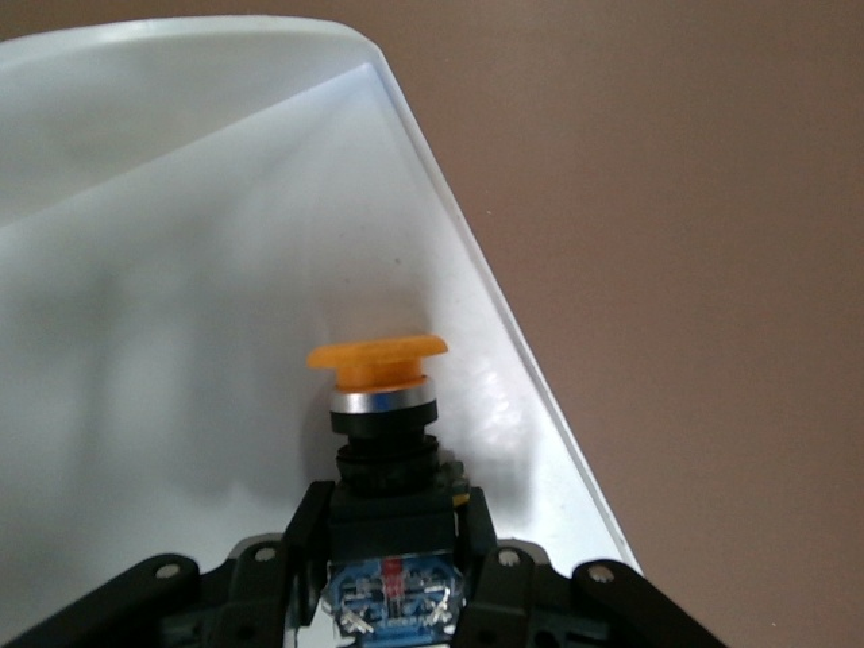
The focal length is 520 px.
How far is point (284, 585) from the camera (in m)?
0.106
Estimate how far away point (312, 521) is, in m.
0.134
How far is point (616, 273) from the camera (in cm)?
37.7
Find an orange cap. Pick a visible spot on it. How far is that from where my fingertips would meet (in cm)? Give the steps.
Where the fingertips would meet: pixel (400, 516), depth ≈ 16.4 cm
Orange cap: pixel (388, 363), depth ≈ 13.9 cm
Forward = object depth − fingertip depth = 13.9 − 16.4 = -2.5 cm
Right of the fingertips ≈ -0.2 cm
Down from the fingertips ≈ -5.0 cm
Straight-line distance = √(forward² + right² + down²) = √((-2.5)² + (-0.2)² + (-5.0)²) = 5.6 cm
